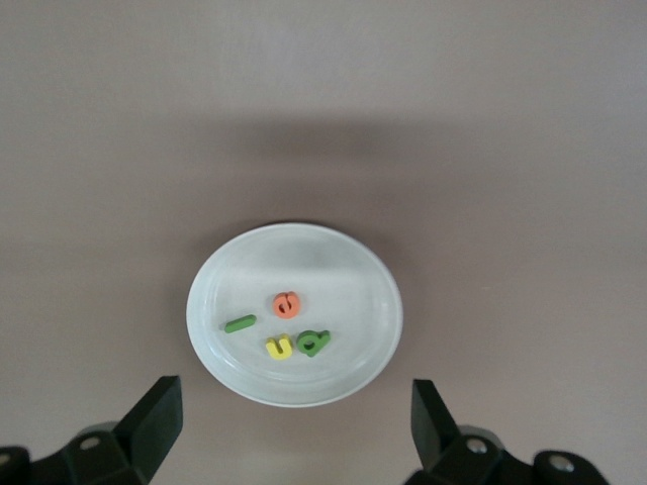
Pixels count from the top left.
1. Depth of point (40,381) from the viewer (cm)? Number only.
40.7
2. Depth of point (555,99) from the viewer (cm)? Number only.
31.6
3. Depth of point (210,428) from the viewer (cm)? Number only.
43.7
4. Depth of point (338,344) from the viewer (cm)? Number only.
39.6
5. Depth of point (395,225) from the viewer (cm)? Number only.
35.3
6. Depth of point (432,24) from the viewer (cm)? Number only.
29.4
